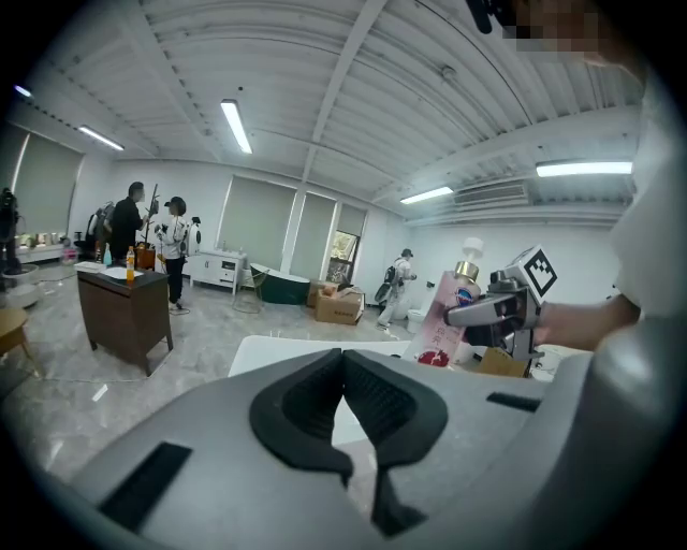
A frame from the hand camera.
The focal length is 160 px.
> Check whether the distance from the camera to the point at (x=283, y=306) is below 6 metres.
yes
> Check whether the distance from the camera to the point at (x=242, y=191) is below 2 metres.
no
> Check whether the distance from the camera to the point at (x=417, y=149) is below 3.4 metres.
yes
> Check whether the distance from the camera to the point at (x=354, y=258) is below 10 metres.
yes
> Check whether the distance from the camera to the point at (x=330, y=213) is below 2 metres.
no
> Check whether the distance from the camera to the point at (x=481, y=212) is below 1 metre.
no
